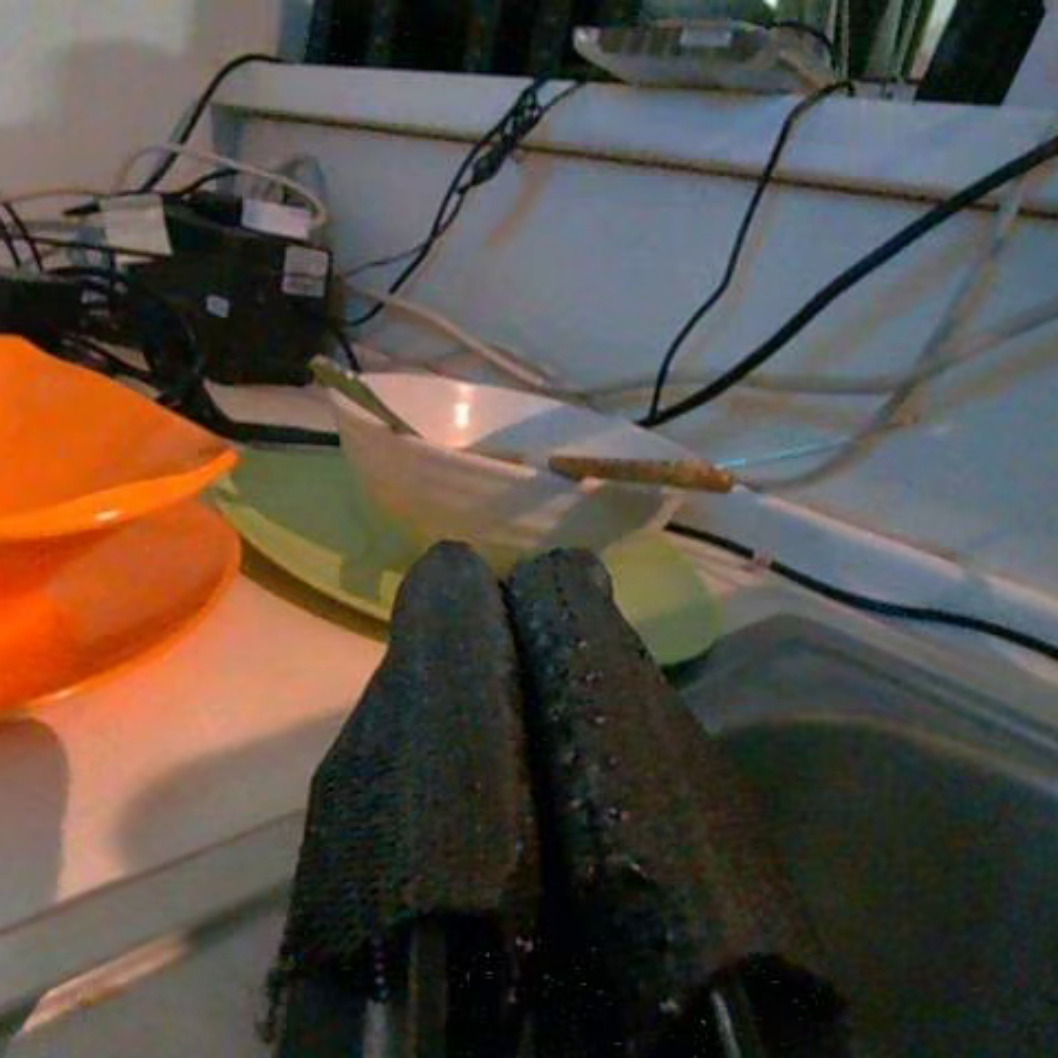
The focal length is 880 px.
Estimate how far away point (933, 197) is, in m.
0.392
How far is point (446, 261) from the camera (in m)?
0.600
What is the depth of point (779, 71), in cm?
41.5
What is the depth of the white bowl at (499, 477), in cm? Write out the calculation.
True span ≈ 12.4 cm
Edge pixels: (341, 432), (661, 524)
Span in pixels = sqrt((661 - 341)^2 + (524 - 432)^2) = 333 px
Distance = focal length * true span / span in pixels = 880 * 12.4 / 333 = 32.8 cm
